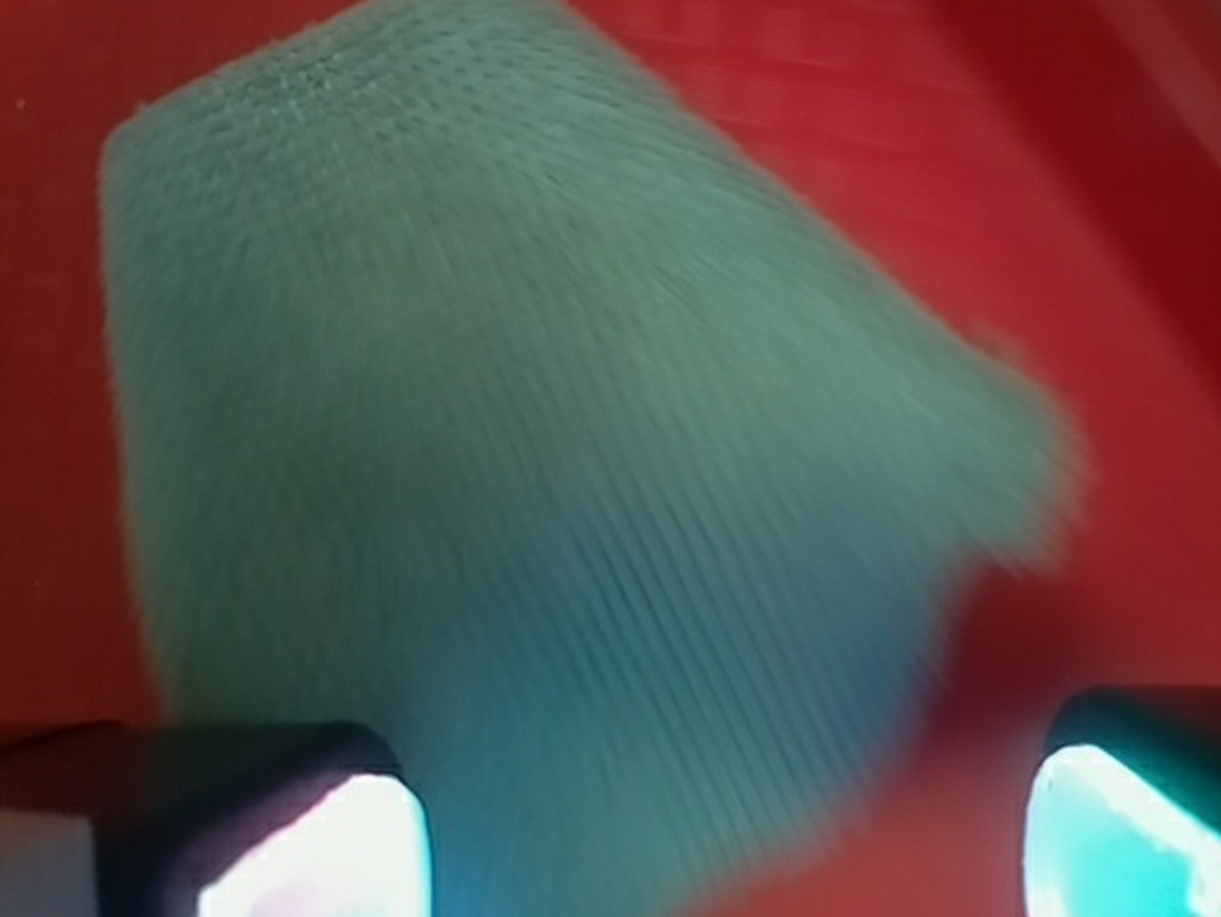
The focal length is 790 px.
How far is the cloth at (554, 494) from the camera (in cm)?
9.6
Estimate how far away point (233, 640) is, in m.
0.091
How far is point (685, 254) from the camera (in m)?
0.094
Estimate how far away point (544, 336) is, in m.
0.093
